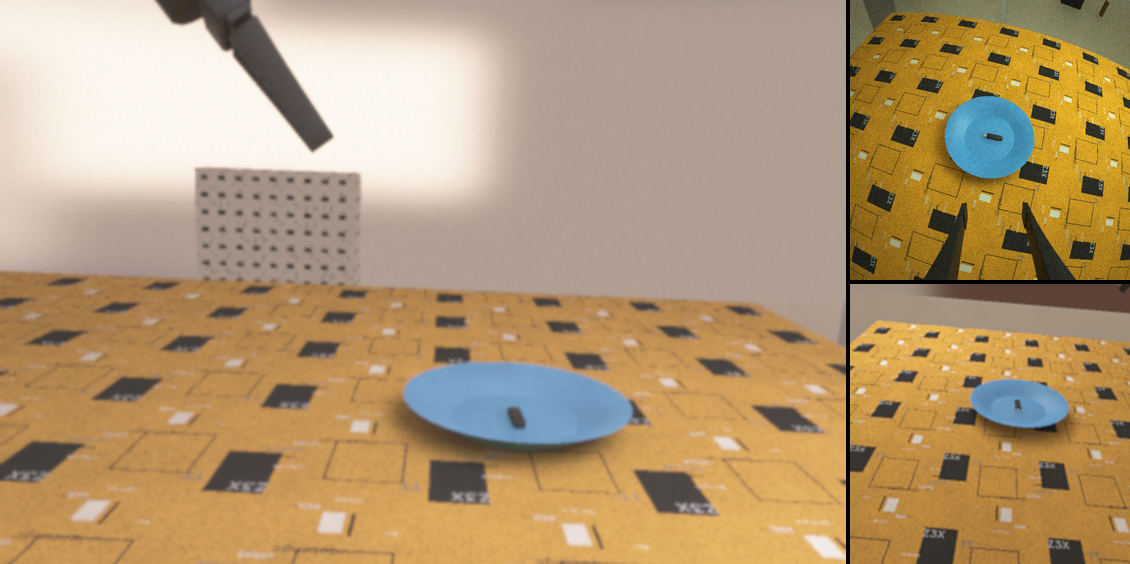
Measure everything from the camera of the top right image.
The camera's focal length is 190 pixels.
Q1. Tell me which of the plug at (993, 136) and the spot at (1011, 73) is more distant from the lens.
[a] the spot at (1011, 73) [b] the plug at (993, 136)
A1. a

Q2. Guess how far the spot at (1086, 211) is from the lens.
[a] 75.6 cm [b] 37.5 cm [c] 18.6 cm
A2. b

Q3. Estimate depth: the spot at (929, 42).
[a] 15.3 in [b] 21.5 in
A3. b

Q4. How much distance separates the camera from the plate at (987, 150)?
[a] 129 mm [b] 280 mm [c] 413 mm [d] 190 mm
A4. c

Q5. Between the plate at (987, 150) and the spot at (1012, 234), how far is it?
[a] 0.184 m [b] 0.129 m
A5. a

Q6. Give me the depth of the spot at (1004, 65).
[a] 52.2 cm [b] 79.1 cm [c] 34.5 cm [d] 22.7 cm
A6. a

